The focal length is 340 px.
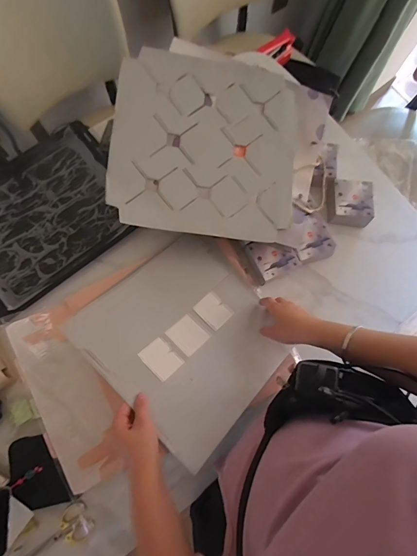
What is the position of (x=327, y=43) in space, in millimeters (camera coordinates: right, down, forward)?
(547, -1082, 1548)

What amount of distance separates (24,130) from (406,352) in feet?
3.71

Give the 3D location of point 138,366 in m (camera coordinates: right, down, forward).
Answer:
(-0.120, 0.151, 0.577)

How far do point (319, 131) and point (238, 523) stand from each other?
2.271 ft

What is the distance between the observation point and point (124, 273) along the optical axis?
2.231 ft

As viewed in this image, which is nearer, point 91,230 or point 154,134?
point 154,134

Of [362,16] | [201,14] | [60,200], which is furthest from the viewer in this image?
[362,16]

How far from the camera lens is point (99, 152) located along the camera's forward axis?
75.7 centimetres

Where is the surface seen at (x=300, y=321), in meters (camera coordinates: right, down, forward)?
(0.152, 0.071, 0.555)

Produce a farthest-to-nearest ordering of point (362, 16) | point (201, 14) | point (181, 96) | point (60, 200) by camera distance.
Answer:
point (362, 16) > point (201, 14) > point (60, 200) > point (181, 96)

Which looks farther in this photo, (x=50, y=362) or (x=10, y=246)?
(x=10, y=246)

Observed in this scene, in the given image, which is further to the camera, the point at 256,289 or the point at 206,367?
the point at 256,289

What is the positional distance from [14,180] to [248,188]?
51.7 centimetres

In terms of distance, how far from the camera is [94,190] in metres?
0.74

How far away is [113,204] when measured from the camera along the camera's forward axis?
24.06 inches

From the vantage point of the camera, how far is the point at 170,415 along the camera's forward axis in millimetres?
536

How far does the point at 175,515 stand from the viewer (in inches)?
16.44

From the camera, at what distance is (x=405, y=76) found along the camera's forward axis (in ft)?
5.44

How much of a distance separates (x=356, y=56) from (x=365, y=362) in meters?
1.63

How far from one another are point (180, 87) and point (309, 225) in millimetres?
377

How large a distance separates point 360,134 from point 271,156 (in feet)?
2.09

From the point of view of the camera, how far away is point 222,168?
25.90 inches

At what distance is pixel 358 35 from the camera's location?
1.47 metres
